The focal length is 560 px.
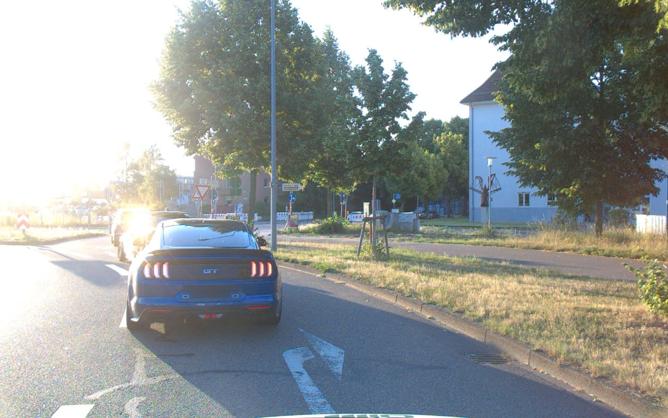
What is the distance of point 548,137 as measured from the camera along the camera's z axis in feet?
70.5

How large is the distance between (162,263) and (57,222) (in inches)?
1899

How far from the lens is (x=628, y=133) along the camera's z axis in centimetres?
1854

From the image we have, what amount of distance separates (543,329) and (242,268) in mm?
3743

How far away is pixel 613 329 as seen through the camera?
682 cm

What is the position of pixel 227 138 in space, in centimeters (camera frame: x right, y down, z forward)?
(-430, -244, 2143)

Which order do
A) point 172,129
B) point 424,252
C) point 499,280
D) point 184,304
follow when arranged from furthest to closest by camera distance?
1. point 172,129
2. point 424,252
3. point 499,280
4. point 184,304

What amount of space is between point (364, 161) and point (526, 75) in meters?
7.15

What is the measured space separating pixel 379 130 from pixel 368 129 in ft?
2.29

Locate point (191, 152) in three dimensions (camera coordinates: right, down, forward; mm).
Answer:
(-6579, -2281, 25060)

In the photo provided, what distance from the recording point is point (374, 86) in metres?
15.6

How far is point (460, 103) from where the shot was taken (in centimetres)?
5662

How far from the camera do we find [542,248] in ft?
63.7

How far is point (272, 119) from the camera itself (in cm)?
2229

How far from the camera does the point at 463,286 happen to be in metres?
11.3

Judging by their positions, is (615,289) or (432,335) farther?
(615,289)

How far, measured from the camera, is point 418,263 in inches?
630

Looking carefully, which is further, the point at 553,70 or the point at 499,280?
the point at 499,280

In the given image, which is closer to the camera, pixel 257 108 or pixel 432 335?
pixel 432 335

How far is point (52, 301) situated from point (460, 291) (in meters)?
7.29

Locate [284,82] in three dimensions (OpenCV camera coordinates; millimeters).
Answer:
(-2108, -4482, 21418)

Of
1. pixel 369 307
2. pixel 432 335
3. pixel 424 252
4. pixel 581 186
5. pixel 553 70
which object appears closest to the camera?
pixel 432 335

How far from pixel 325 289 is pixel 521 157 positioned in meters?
11.8
